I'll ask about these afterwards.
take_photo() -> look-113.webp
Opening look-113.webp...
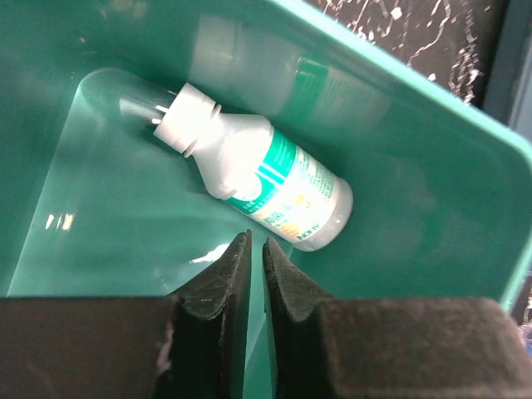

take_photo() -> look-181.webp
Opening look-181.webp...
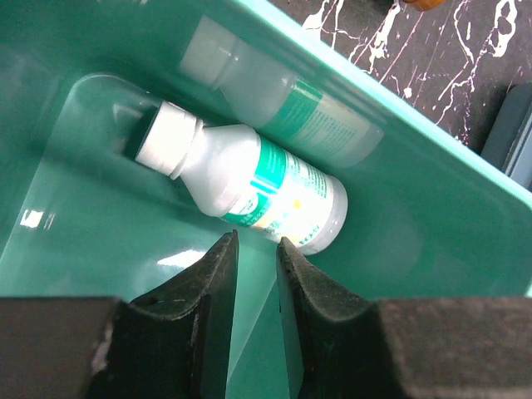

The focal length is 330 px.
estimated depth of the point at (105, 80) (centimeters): 15.0
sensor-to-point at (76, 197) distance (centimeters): 15.7
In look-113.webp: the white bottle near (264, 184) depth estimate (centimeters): 14.7
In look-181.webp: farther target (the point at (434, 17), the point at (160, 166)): point at (434, 17)
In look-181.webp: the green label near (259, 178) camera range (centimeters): 13.9
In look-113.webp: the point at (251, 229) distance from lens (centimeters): 19.7
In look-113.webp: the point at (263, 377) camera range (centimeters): 20.4
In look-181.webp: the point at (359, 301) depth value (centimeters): 7.7
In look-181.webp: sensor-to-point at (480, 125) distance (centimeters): 24.6
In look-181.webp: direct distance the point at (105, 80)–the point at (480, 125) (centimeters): 25.9
